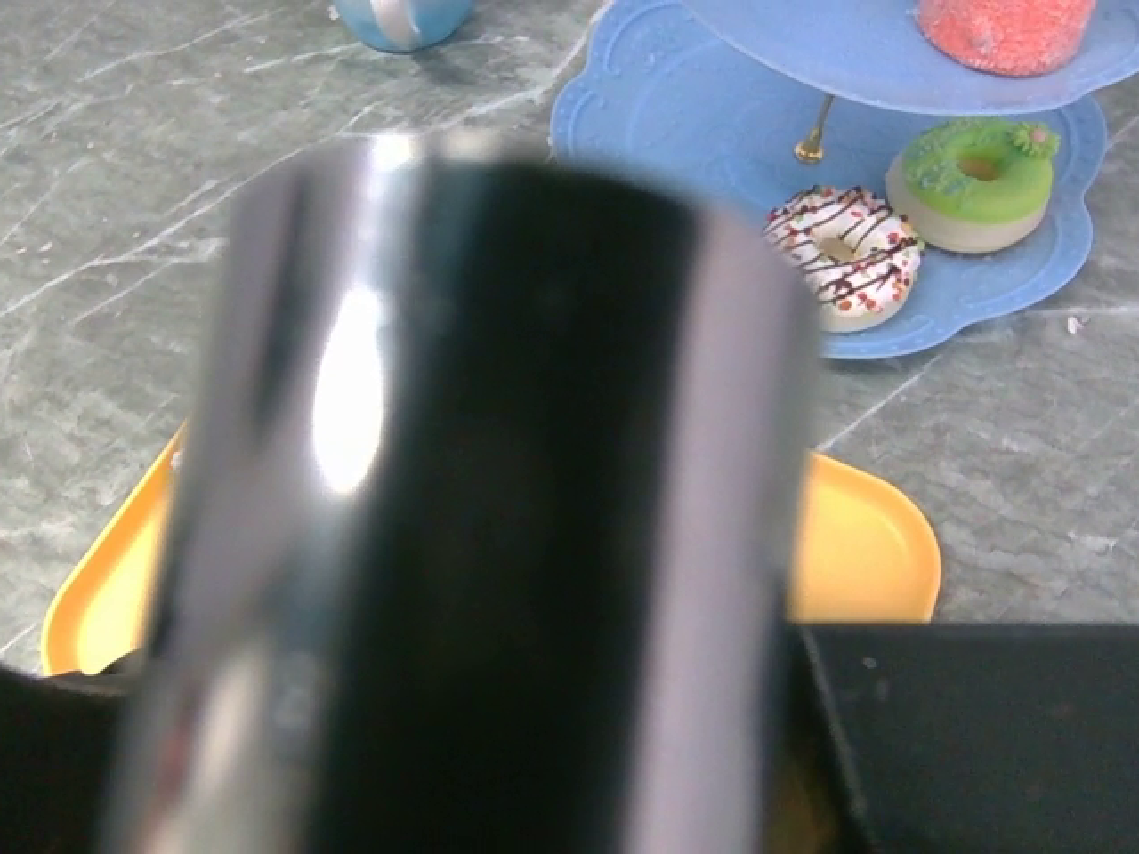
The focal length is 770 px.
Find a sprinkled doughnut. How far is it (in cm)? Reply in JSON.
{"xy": [837, 232], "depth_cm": 33.7}
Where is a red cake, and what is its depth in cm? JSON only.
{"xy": [1006, 45], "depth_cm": 26.2}
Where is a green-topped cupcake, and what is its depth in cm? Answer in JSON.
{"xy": [974, 173], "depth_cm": 34.3}
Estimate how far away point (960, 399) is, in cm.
33.6
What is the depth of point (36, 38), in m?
0.484
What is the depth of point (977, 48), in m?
0.264
